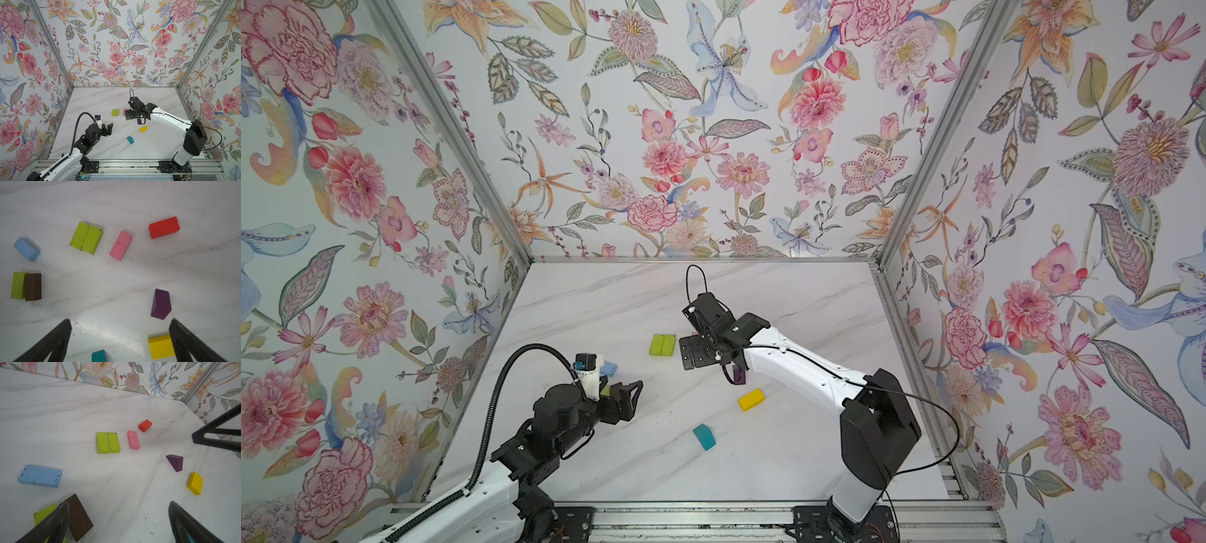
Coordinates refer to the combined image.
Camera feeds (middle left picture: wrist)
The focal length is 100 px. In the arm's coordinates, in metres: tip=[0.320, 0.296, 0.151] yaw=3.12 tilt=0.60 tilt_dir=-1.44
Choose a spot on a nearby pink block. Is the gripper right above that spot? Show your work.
Nearby pink block: at (120, 245)
Where the gripper would land: (125, 298)
Error right in the picture ≈ -0.008 m
Error up in the picture ≈ 0.111 m
Picture right, in the arm's axes = (cos(yaw), sin(yaw)) = (cos(3.12), sin(3.12)) = (-1.000, 0.022)
Picture up, in the arm's axes = (-sin(yaw), cos(yaw)) = (-0.022, -1.000)
Move = error right * picture right + error up * picture up = -0.008 * (-1.000, 0.022) + 0.111 * (-0.022, -1.000) = (0.006, -0.111) m
New position = tip + move = (0.320, 0.296) + (0.006, -0.111) = (0.326, 0.185) m
Length of the move = sqrt(0.006^2 + (-0.111)^2) = 0.111 m
Lined up (within 0.02 m)? 0.111 >= 0.02, so no
